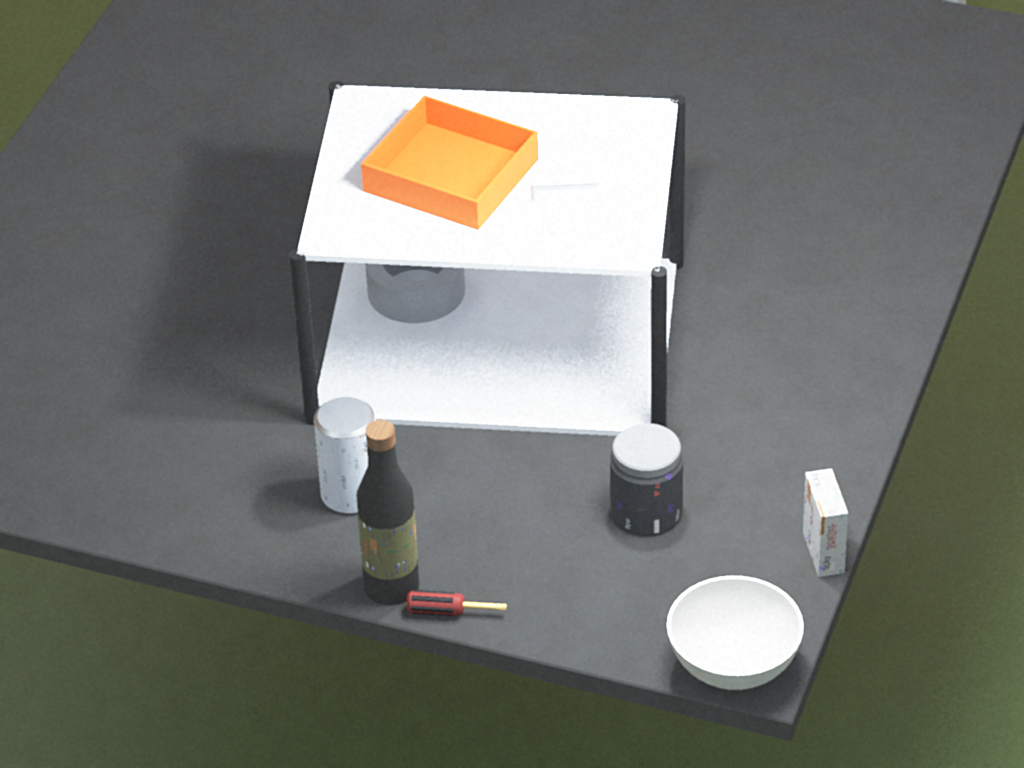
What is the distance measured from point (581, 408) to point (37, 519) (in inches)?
24.45

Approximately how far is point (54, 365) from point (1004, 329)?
5.186 ft

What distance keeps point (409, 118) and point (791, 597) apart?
2.257 feet

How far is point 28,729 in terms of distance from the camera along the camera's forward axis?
170.35 inches

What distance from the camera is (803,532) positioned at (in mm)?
3633

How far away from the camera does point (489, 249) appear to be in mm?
3618

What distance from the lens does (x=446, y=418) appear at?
3773 mm

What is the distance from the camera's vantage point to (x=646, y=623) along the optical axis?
11.627ft

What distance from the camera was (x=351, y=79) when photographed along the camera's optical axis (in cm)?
425.2

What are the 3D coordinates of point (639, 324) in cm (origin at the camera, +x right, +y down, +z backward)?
(14.8, -6.9, -388.1)

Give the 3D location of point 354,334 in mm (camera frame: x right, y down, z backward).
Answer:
(-183, -57, -3882)

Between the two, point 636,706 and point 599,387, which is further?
point 636,706

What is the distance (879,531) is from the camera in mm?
4549

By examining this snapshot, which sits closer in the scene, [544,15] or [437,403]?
[437,403]

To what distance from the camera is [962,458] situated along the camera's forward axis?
4649mm

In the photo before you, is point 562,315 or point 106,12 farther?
point 106,12

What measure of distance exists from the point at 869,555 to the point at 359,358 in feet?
3.189
